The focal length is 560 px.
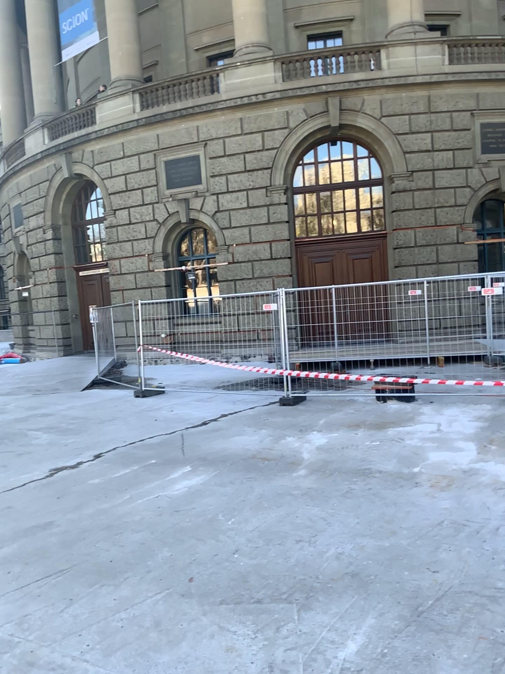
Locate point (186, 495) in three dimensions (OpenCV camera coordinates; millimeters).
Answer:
(-563, 1439, 4855)

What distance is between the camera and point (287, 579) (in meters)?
3.25

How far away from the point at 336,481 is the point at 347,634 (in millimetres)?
2334

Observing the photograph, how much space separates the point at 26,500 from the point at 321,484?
2613 millimetres

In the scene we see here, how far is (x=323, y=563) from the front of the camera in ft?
11.2

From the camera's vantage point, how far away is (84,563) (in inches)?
141

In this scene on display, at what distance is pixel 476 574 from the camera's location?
10.5 ft

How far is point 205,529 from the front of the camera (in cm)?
407

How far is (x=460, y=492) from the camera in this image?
179 inches

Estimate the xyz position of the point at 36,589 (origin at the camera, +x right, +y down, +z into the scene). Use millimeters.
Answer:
(-1260, 1527, 3273)

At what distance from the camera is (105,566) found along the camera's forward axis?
3529 mm

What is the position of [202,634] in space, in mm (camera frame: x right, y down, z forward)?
(-239, 1494, 2732)

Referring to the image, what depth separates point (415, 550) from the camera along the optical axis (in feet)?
11.7

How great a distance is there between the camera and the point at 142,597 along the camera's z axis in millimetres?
3111
